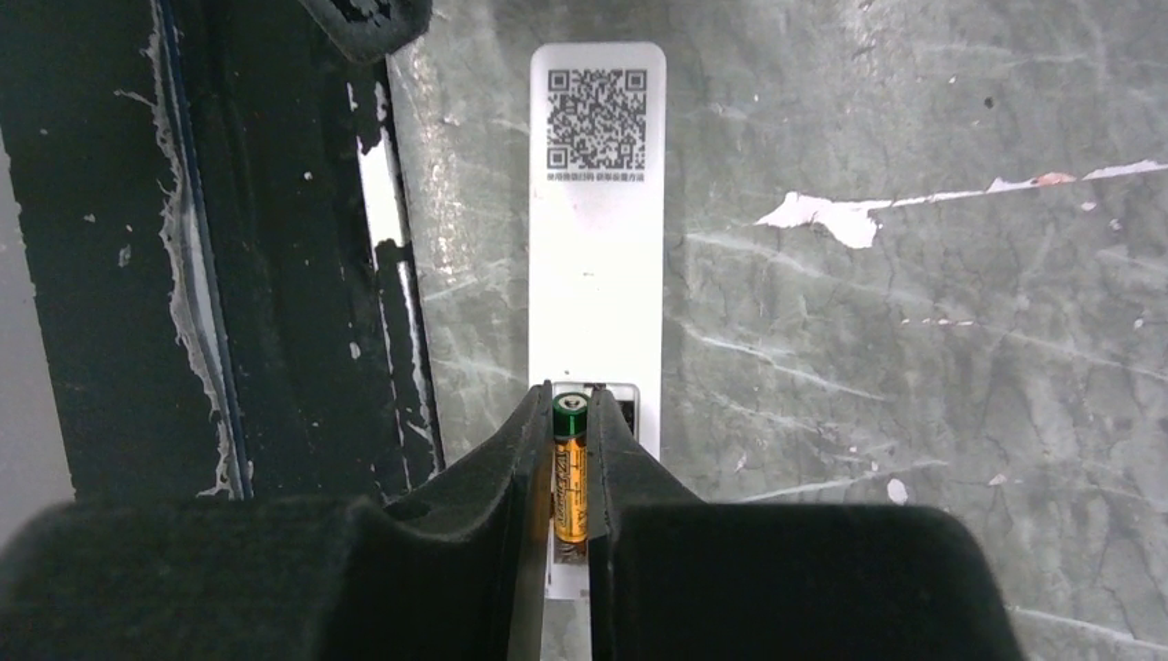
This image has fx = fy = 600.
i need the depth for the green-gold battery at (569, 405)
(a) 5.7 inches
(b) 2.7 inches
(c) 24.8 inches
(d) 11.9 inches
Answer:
(a) 5.7 inches
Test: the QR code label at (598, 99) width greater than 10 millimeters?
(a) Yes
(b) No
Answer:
(a) Yes
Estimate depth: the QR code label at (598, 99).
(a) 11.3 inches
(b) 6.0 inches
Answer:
(b) 6.0 inches
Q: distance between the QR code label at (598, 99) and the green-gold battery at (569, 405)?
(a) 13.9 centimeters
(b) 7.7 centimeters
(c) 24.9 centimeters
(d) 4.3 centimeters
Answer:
(b) 7.7 centimeters
